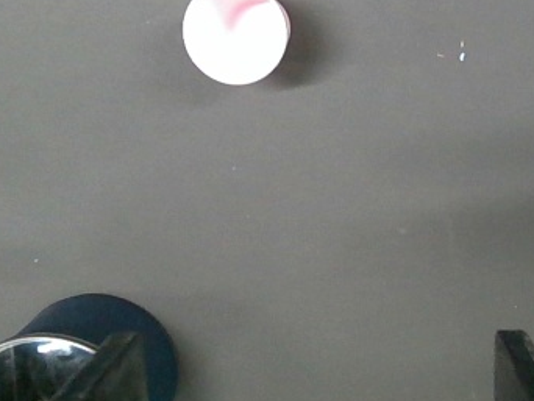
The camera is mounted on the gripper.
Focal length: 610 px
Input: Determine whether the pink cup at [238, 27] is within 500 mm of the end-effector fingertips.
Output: Yes.
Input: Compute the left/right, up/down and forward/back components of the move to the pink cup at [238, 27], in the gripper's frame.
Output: Left 95 mm; up 130 mm; forward 370 mm.
